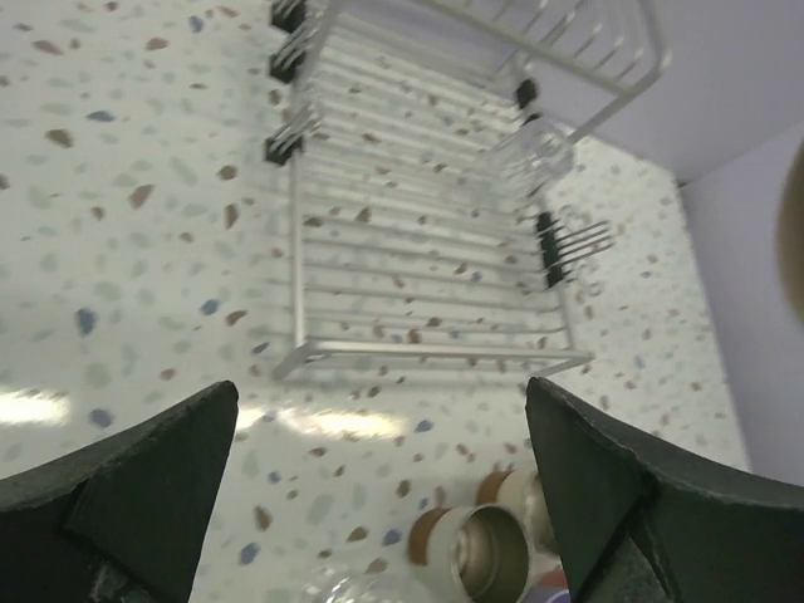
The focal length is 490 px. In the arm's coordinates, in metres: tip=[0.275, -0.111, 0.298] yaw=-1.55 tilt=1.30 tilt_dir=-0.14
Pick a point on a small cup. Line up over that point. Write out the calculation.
Small cup: at (470, 553)
Going straight down, the gripper lands at: (210, 468)
Gap right in the picture ≈ 0.225 m
Gap up in the picture ≈ -0.063 m
Picture right, in the arm's axes = (cos(yaw), sin(yaw)) = (cos(-1.55), sin(-1.55)) = (0.021, -1.000)
Picture up, in the arm's axes = (-sin(yaw), cos(yaw)) = (1.000, 0.021)
Move = gap right × picture right + gap up × picture up = 0.225 × (0.021, -1.000) + (-0.063) × (1.000, 0.021) = (-0.058, -0.226) m
Goal = tip + move = (0.275, -0.111) + (-0.058, -0.226) = (0.217, -0.337) m
Distance to move = √((-0.058)² + (-0.226)²) = 0.233 m
Already lined up (within 0.02 m)? 0.233 ≥ 0.02, so no
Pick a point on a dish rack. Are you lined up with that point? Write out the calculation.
Dish rack: at (434, 263)
Going straight down, the gripper lands at: (210, 468)
Gap right in the picture ≈ 0.200 m
Gap up in the picture ≈ 0.227 m
Picture right, in the arm's axes = (cos(yaw), sin(yaw)) = (cos(-1.55), sin(-1.55)) = (0.021, -1.000)
Picture up, in the arm's axes = (-sin(yaw), cos(yaw)) = (1.000, 0.021)
Move = gap right × picture right + gap up × picture up = 0.200 × (0.021, -1.000) + 0.227 × (1.000, 0.021) = (0.231, -0.195) m
Goal = tip + move = (0.275, -0.111) + (0.231, -0.195) = (0.506, -0.306) m
Distance to move = √(0.231² + (-0.195)²) = 0.302 m
Lined up (within 0.02 m)? 0.302 ≥ 0.02, so no
